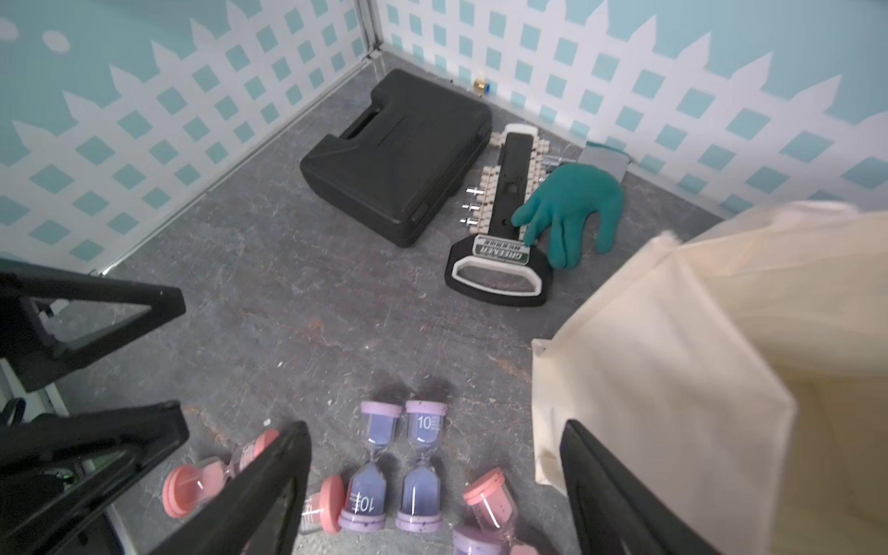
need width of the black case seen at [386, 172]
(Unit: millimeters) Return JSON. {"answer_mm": 236}
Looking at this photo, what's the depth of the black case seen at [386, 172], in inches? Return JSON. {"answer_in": 16.2}
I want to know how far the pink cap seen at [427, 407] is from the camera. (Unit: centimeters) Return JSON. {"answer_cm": 30.6}
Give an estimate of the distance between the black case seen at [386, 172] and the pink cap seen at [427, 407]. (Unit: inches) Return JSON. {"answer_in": 10.8}
